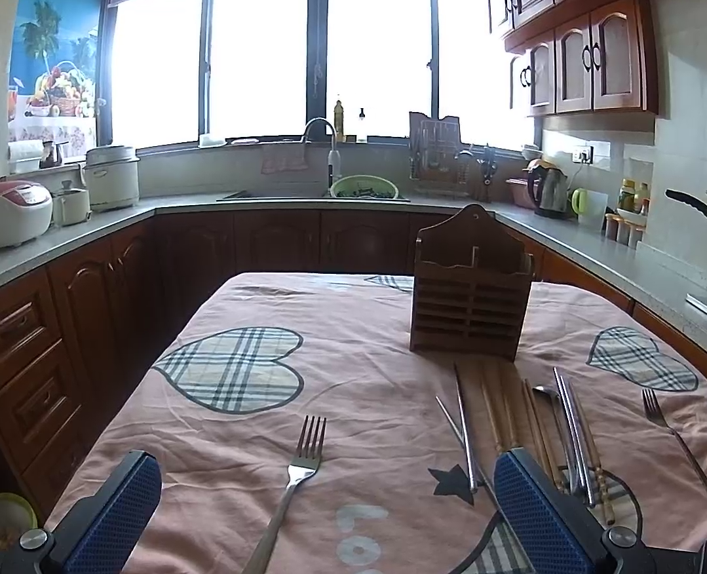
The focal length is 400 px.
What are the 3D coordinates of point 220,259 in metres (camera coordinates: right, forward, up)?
(-0.574, 1.704, 0.126)

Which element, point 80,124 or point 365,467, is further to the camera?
point 80,124

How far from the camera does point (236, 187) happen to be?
7.080 feet

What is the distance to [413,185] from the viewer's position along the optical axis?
218.8 cm

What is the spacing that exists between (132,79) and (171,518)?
268.1cm

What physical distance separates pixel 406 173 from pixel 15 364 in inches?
79.04

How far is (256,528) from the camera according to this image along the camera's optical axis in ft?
0.833

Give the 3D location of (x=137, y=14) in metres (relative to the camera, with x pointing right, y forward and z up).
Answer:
(-1.334, 1.926, 1.833)

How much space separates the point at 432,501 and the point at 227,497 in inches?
6.48

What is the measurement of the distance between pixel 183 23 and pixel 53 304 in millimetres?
1967

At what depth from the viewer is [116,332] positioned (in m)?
1.355

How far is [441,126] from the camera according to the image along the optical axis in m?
2.051

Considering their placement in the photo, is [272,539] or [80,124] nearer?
[272,539]

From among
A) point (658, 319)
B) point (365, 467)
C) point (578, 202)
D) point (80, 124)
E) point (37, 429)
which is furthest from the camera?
point (80, 124)

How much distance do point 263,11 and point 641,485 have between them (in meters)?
2.588

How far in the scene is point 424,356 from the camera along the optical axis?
52.3cm

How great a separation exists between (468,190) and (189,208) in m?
1.429

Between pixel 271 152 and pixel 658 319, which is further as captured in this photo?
pixel 271 152

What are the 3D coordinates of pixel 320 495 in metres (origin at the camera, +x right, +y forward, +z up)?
(-0.025, 0.292, -0.164)

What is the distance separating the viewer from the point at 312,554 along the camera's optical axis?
0.782 ft

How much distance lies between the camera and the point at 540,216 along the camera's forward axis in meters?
1.734

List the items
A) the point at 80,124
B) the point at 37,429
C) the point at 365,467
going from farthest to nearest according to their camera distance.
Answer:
the point at 80,124 > the point at 37,429 > the point at 365,467

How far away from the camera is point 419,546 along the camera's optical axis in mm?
247
